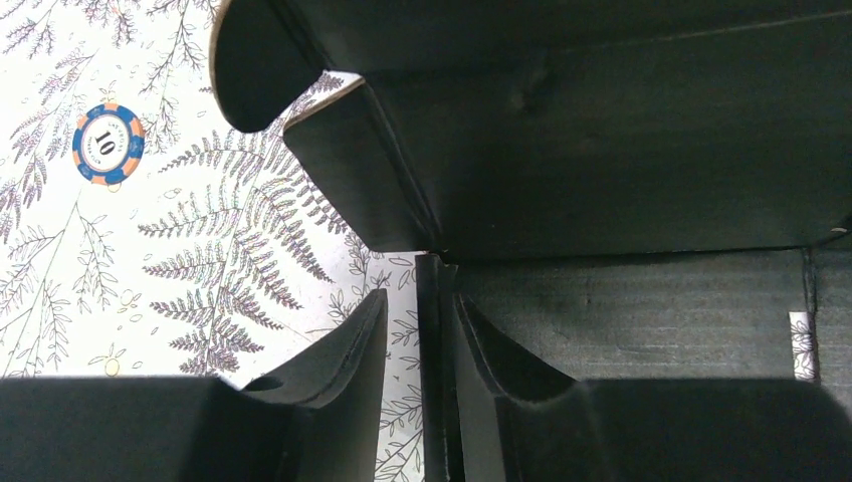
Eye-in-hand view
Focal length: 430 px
How far are the pincers' tips from the blue poker chip?
a) 10.1 centimetres
b) 17.7 centimetres
b
